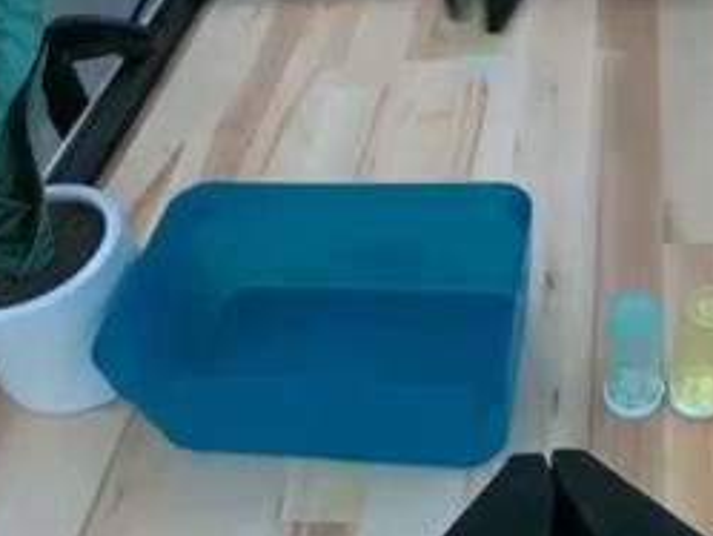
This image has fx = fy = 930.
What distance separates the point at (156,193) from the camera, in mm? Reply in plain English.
The range from the camera to the point at (156,193) is 604 millimetres.
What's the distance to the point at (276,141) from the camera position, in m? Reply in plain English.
Seen from the camera, the point at (276,141) lies at a depth of 0.620 metres.
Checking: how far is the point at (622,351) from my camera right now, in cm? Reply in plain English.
The point at (622,351) has a depth from the camera of 38.4 centimetres.
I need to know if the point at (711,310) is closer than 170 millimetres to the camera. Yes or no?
no
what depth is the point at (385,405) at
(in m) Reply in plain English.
From the viewpoint of this photo, the point at (385,405) is 0.380 metres away.
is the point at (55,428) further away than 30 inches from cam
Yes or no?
no
